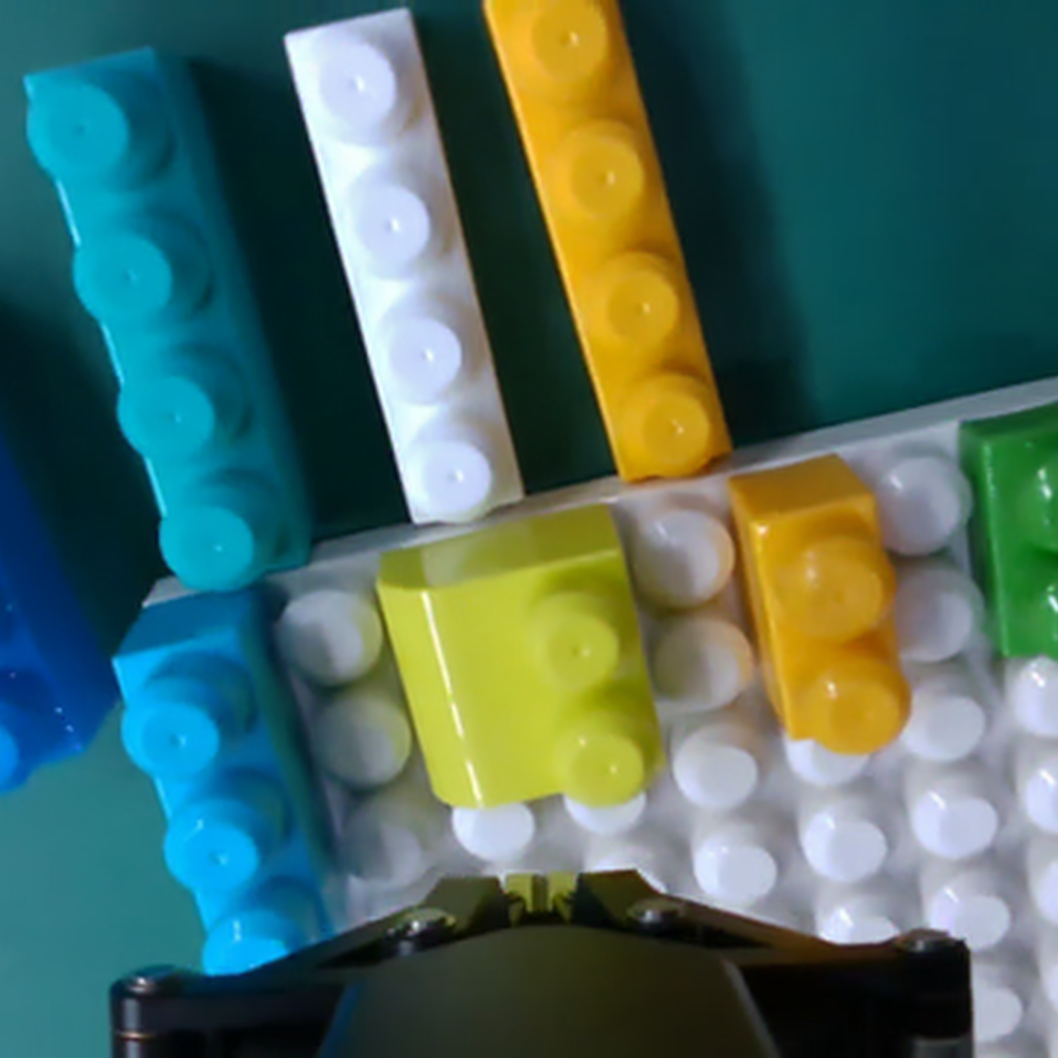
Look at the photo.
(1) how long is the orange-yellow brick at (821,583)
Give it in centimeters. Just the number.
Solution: 7.4
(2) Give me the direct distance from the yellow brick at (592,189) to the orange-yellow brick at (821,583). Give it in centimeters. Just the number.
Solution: 10.9
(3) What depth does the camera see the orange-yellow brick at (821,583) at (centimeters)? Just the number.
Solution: 31.3
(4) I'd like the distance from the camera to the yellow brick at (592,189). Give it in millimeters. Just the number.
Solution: 321
